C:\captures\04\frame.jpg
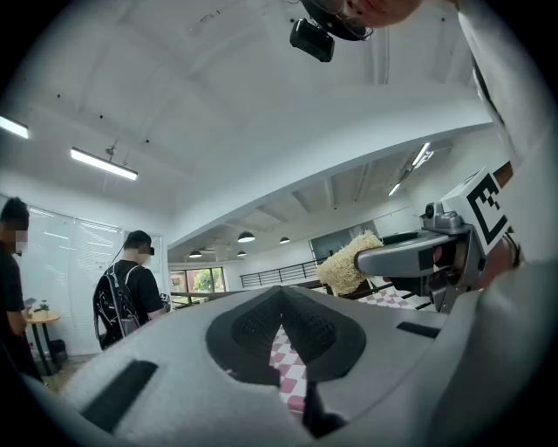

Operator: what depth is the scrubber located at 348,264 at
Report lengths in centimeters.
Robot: 15
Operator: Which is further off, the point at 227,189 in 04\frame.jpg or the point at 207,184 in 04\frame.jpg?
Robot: point at 207,184 in 04\frame.jpg
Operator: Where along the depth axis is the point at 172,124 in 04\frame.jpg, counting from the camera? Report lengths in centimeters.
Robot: 168
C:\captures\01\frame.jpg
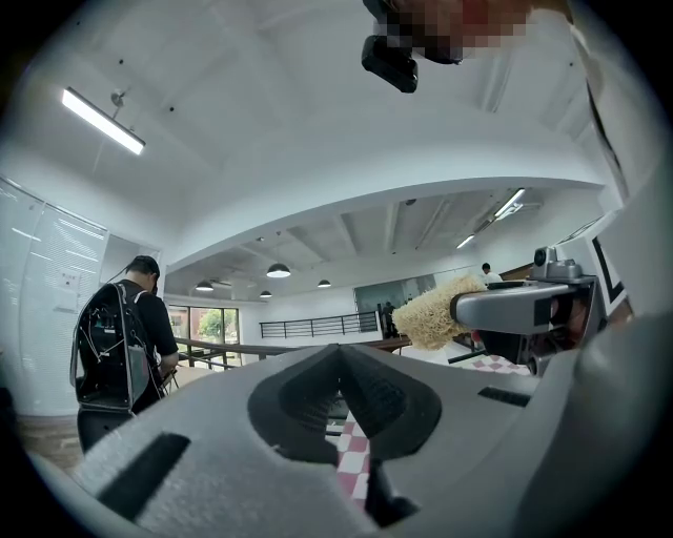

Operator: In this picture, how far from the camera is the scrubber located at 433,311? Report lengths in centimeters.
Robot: 12
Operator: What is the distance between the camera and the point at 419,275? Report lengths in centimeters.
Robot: 656
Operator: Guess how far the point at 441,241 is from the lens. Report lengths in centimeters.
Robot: 615
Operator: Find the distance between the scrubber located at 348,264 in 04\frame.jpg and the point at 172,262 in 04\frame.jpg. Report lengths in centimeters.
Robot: 666
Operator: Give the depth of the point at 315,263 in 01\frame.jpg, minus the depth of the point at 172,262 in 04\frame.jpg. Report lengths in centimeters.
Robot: 248
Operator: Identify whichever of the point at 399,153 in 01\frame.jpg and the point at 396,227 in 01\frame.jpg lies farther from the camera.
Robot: point at 396,227 in 01\frame.jpg
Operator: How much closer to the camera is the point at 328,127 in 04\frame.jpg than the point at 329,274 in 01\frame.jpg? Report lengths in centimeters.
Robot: 577
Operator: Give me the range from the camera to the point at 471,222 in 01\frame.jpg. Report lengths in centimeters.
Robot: 473
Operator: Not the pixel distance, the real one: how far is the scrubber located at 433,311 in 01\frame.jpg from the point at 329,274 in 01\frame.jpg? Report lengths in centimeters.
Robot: 718
